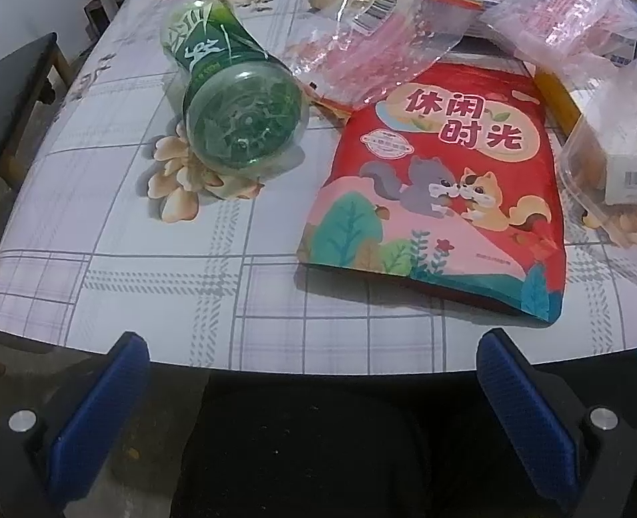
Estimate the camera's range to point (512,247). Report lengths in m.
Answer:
About 0.181 m from the camera.
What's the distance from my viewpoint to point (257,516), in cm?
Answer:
That's 16.4 cm.
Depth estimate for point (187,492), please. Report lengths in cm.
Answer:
About 18.5 cm from the camera.
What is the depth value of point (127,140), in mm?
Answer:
It's 279 mm away.
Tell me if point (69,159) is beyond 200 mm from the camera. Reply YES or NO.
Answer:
YES
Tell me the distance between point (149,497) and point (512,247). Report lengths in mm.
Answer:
Close to 726 mm.
